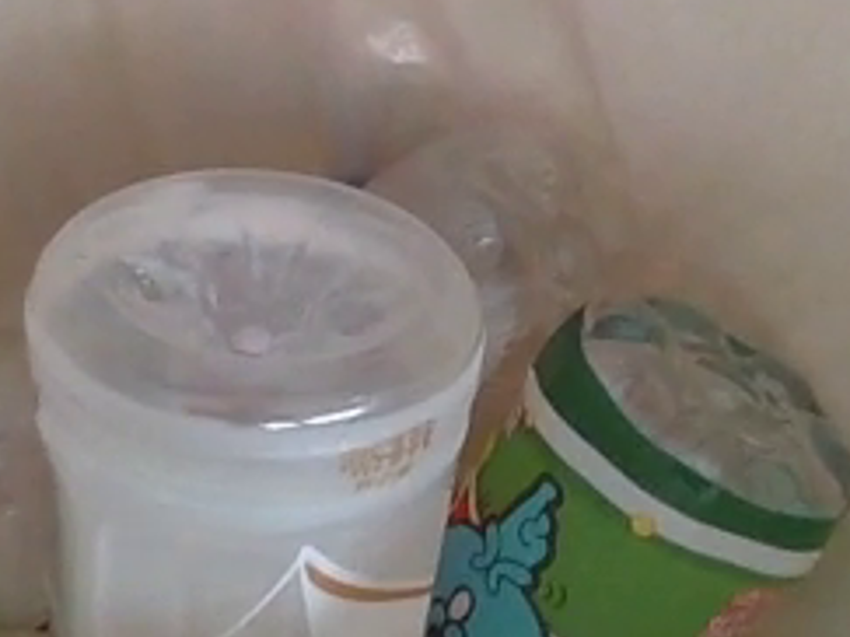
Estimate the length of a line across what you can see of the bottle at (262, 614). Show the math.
Real size ≈ 5.9 cm
Endpoints: (58, 620), (425, 610)
Size in pixels = √((425 − 58)² + (620 − 610)²) = 367 px
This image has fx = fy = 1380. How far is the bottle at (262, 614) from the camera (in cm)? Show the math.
Distance = focal length × real size / size in pixels = 1380 × 5.9 / 367 = 22.2 cm
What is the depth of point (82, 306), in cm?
20.9
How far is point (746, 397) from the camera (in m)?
0.249
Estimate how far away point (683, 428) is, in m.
0.235
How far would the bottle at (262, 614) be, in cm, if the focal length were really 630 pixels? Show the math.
Distance = focal length × real size / size in pixels = 630 × 5.9 / 367 = 10.1 cm
